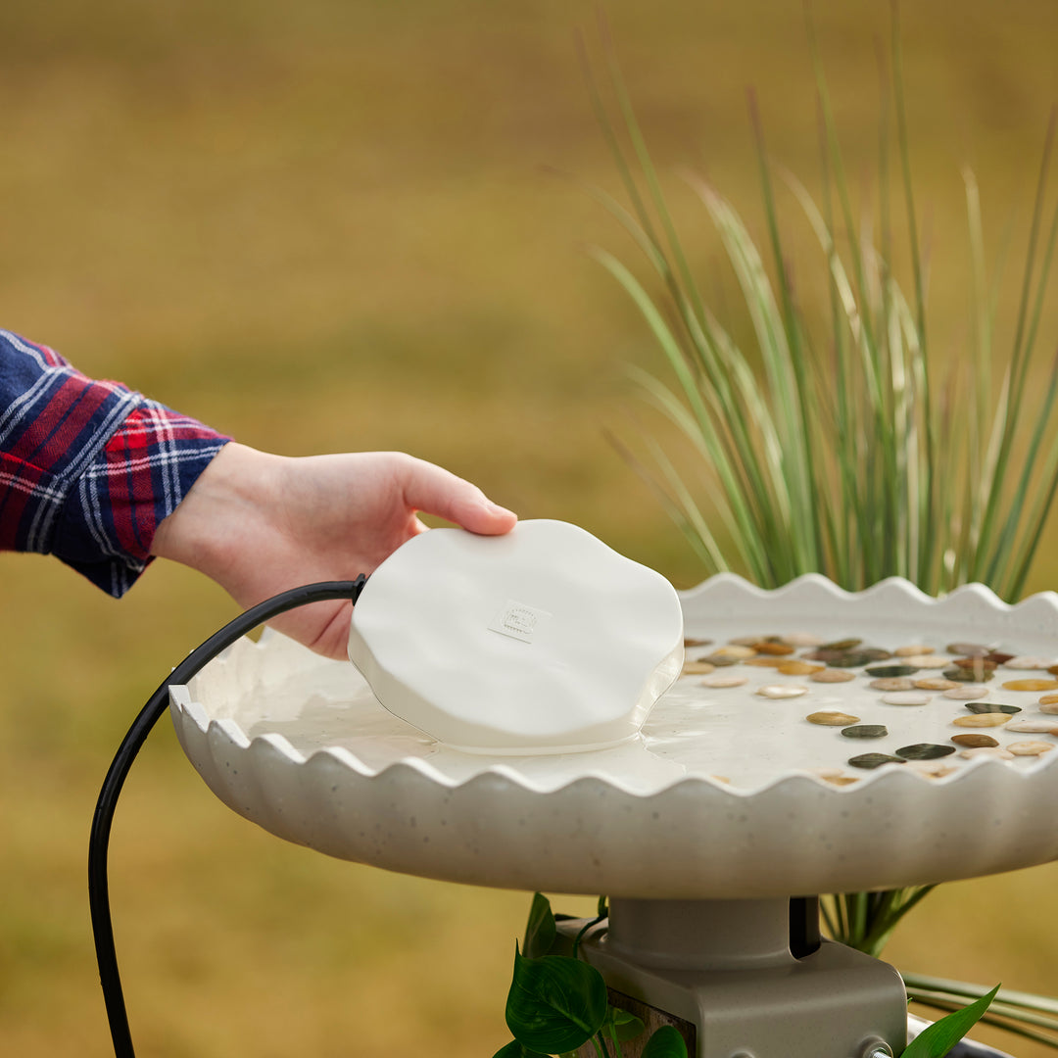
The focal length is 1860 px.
Operator: how far is the green leaf at x=539, y=928 from the decorative pebble at x=925, y=751 in real life
No need to be exact.
Robot: Roughly 263 millimeters.
Operator: I want to know how far the decorative pebble at x=925, y=751 is from the camera. No need to be exact.
Robot: Roughly 943 millimeters.
Operator: What's the 3D distance the white rock-shaped de-icer at x=517, y=640 to pixel x=395, y=504? No need to be exact.
Robot: Roughly 238 millimeters.
Operator: Can you tell if pixel x=463, y=622 is more than 1600 millimeters away from the camera?
Robot: Nope.
Operator: Checking: how far is the white rock-shaped de-icer from my camera right now? No need to be exact.
Robot: Roughly 989 millimeters.
Operator: I'd like the distance from the camera to pixel x=192, y=456. No need to be exact.
Robot: Roughly 1162 millimeters.
